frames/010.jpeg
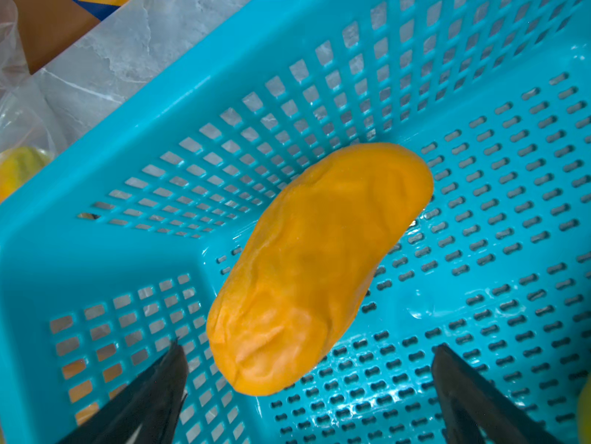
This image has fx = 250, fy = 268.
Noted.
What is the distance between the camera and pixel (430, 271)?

154 mm

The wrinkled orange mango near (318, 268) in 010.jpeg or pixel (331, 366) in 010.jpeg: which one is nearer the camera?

the wrinkled orange mango near (318, 268) in 010.jpeg

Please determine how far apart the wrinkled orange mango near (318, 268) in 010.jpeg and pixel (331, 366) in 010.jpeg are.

92 mm

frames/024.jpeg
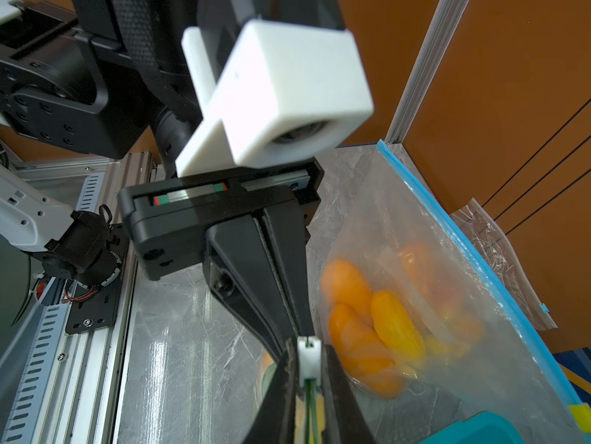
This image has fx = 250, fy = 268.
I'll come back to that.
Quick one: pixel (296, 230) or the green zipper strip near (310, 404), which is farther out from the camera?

pixel (296, 230)

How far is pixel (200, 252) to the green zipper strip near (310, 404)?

82 mm

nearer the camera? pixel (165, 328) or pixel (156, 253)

pixel (156, 253)

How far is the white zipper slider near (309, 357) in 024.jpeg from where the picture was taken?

90 mm

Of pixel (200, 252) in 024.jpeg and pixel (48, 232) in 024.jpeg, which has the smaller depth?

pixel (200, 252) in 024.jpeg

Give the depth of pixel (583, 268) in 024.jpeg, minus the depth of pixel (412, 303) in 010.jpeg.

217 mm

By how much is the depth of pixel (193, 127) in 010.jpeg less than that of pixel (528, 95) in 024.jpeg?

313 mm

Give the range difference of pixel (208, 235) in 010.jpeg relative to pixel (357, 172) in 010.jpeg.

67 mm

